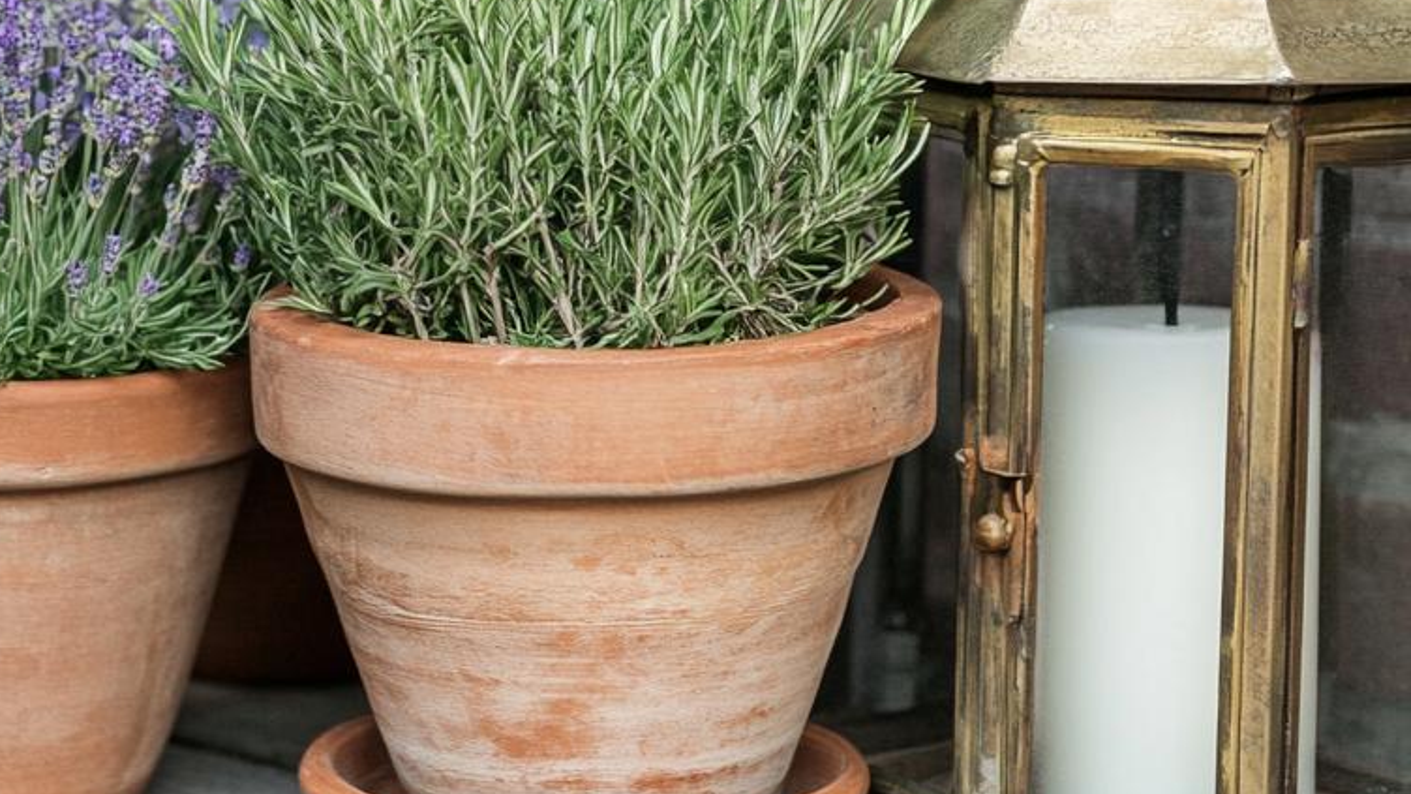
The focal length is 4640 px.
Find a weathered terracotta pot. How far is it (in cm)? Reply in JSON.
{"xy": [595, 547], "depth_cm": 133.7}
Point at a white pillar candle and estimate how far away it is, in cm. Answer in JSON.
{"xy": [1132, 575], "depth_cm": 138.7}
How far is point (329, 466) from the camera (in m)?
1.352
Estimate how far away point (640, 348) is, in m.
1.357
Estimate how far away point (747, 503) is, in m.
1.344
